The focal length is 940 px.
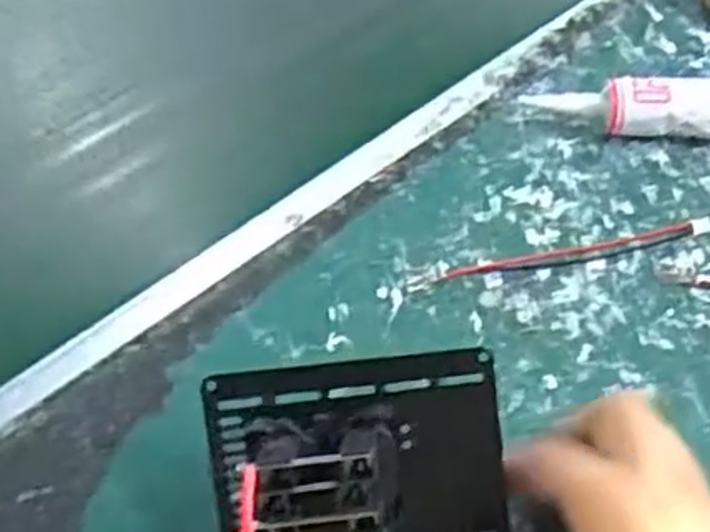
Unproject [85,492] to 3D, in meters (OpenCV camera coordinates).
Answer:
(-0.099, 0.087, 0.374)

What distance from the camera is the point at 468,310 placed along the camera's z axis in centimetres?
39.6

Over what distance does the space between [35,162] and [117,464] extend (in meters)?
0.843

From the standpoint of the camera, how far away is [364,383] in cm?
32.6

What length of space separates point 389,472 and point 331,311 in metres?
0.094

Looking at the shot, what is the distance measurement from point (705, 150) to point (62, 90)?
2.883 feet

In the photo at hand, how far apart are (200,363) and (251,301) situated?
3.3cm

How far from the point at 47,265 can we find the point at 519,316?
2.962 feet

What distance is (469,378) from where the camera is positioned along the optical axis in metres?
0.325

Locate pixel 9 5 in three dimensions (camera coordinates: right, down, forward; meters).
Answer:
(-0.353, -0.270, 1.100)

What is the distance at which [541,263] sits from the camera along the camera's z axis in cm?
40.5

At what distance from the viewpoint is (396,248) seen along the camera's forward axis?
0.416 meters

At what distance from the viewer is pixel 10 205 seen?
1158 millimetres

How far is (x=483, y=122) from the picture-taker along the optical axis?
448 mm

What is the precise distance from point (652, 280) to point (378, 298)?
0.119 m

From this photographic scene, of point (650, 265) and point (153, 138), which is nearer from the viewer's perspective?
point (650, 265)

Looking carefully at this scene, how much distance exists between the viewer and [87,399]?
1.291ft

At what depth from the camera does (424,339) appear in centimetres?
39.3

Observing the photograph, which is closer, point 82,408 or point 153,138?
point 82,408

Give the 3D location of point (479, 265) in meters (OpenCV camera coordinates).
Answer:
(0.055, 0.000, 0.407)
